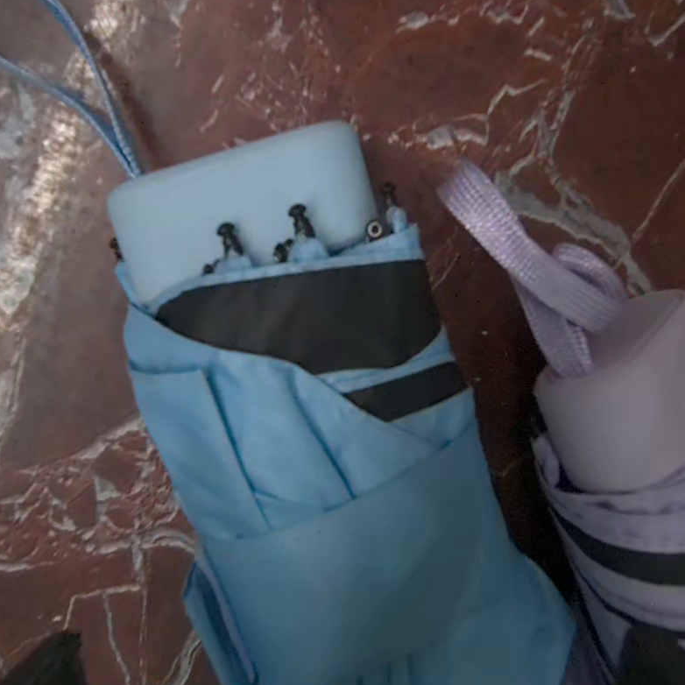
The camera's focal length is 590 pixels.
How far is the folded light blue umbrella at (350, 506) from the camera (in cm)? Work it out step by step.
Real span ≈ 6.5 cm
Edges: (190, 569), (484, 455)
Span in the image = √((484 − 190)² + (569 − 455)²) = 315 px
Depth = focal length × real span ÷ span in the image = 590 × 6.5 ÷ 315 = 12.2 cm
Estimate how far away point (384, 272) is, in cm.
11.6
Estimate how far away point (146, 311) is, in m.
0.119
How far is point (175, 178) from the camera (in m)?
0.114
